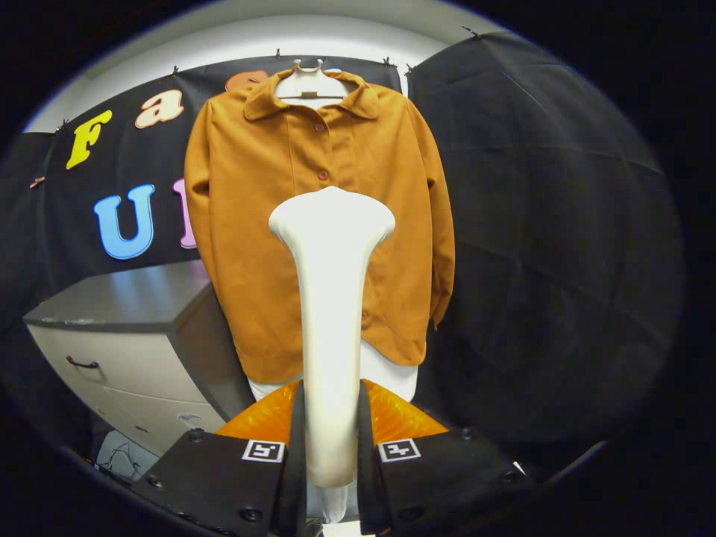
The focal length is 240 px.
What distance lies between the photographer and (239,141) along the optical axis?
0.303m

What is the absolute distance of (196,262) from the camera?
0.463 metres

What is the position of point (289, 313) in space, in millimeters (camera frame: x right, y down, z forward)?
(-109, 83, 373)

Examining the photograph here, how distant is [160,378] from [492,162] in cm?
100.1

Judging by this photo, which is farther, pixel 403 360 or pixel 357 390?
pixel 403 360

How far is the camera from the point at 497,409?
25.19 inches

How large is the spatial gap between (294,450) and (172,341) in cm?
23.8

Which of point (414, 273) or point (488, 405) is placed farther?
point (488, 405)

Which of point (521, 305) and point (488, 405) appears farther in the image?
point (488, 405)

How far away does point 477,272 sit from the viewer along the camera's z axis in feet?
2.535

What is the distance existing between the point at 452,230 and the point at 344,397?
42.9cm

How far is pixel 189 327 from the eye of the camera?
9.46 inches

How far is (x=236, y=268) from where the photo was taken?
33.4cm

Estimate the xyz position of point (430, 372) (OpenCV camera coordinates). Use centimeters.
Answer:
(35.1, 54.8, 100.8)

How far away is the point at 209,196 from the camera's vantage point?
311mm

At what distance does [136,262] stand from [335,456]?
1.032 metres

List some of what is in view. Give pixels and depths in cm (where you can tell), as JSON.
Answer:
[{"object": "white hanger", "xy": [310, 83]}, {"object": "white garment steamer", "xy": [330, 298], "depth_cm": 13.2}, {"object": "mustard-brown buttoned shirt", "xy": [256, 164], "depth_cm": 32.1}, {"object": "grey cabinet", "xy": [134, 335], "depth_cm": 19.2}]

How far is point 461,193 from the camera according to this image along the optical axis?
2.596 feet
